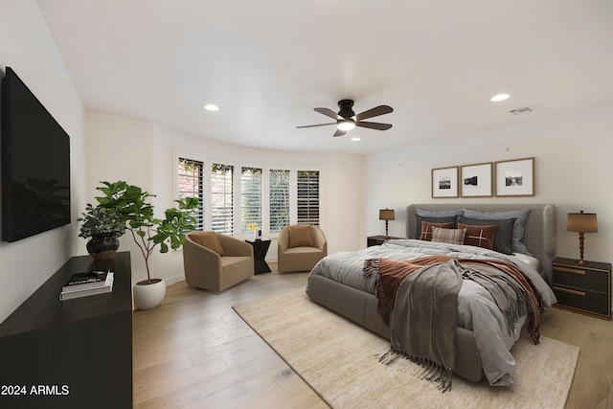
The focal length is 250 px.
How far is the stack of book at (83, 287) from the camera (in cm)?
145.3
